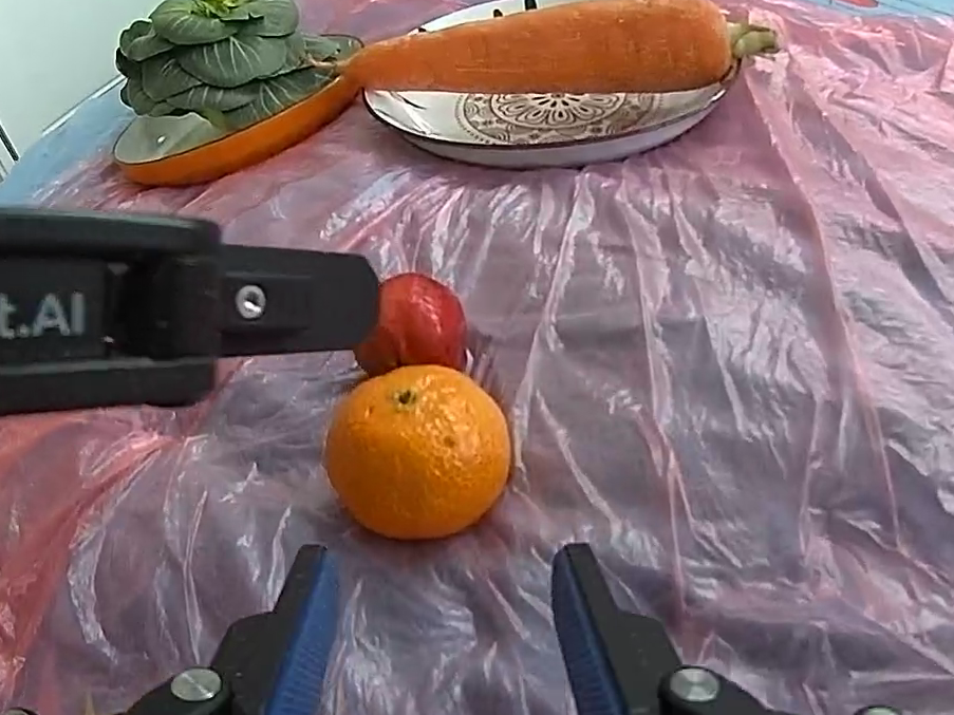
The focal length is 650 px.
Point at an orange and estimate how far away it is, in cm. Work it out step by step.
Position in the image: (418, 444)
Edge pixels: (324, 453), (510, 453)
Span in the image = 510 - 324 = 186 px
Actual span ≈ 4.5 cm
Depth = focal length · actual span / span in the image = 650 · 4.5 / 186 = 15.7 cm
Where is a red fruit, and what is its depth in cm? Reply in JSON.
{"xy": [424, 325], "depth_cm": 18.0}
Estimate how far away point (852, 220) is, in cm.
17.9
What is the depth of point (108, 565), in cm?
16.7
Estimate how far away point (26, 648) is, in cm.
15.4
